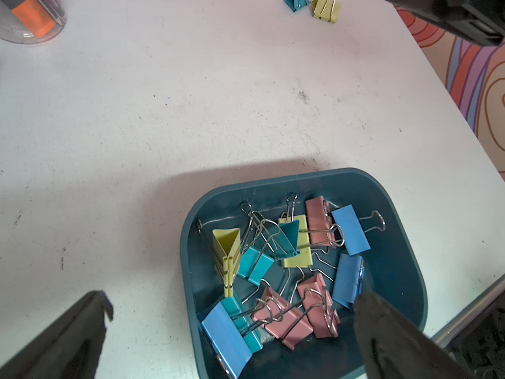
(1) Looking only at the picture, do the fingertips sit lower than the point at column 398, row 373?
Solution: No.
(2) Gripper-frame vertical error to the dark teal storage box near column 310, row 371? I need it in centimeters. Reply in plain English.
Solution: The up/down offset of the dark teal storage box near column 310, row 371 from the tool axis, in the gripper frame, is 16.7 centimeters down.
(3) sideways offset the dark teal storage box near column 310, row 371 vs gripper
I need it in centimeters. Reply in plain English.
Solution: Laterally, the dark teal storage box near column 310, row 371 lies away from the gripper tips by 7.0 centimeters right.
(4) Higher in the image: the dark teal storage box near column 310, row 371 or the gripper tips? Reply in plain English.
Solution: In the image, the gripper tips appear higher than the dark teal storage box near column 310, row 371.
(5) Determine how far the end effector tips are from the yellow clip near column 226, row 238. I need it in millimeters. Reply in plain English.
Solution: The gap between the jaw tips and the yellow clip near column 226, row 238 is about 147 millimeters.
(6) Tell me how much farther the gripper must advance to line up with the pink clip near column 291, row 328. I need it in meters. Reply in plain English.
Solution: The remaining forward travel before the fingers are even with the pink clip near column 291, row 328 is 0.098 meters.
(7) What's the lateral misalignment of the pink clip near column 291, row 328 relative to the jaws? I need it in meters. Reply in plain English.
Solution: Centering the tool tip on the pink clip near column 291, row 328 calls for a sideways translation of 0.062 meters right.
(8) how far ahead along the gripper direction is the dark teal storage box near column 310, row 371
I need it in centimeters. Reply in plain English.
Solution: To be level with the dark teal storage box near column 310, row 371, the gripper must still advance 6.3 centimeters.
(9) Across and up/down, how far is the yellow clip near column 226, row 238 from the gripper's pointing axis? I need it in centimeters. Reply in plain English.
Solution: The in-plane displacement from the gripper axis to the yellow clip near column 226, row 238 amounts to 0.2 centimeters left and 8.2 centimeters down.
